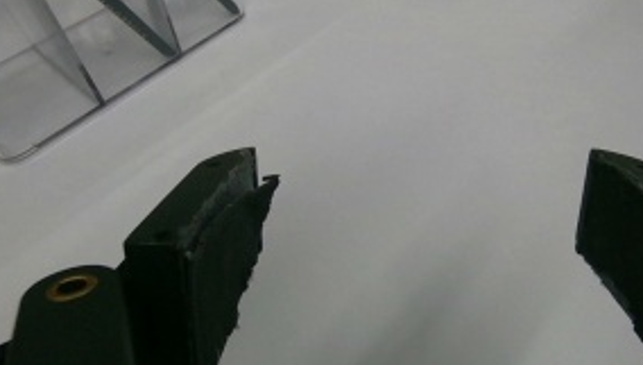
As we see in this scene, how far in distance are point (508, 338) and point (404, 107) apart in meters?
0.11

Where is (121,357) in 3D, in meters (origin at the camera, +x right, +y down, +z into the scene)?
(-0.022, 0.019, 0.058)

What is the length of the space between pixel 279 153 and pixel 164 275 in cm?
14.1

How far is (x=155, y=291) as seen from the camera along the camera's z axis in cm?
7.1

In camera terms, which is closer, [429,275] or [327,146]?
[429,275]

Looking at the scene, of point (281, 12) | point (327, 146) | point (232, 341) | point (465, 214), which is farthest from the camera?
point (281, 12)

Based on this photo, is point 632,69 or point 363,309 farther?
point 632,69

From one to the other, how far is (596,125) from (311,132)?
13.0cm

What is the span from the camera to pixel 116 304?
0.07 metres

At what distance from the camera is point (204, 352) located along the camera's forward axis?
0.07 m

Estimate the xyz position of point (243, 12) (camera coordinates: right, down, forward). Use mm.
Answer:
(-40, -88, 254)

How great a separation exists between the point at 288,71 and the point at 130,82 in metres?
0.07

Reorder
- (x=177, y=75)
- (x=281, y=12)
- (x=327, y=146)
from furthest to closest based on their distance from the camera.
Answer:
(x=281, y=12)
(x=177, y=75)
(x=327, y=146)

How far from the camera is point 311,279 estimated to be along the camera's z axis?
178 mm

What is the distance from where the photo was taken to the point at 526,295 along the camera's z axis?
17.1 cm

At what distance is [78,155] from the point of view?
21.1cm

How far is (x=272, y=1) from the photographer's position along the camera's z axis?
0.26m

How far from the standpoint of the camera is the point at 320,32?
24.7 centimetres

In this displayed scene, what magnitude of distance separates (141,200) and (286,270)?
2.53 inches

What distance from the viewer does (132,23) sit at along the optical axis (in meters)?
0.21

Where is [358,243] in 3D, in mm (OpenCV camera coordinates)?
(14, 23, 185)

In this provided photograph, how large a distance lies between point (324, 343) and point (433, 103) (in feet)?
0.38
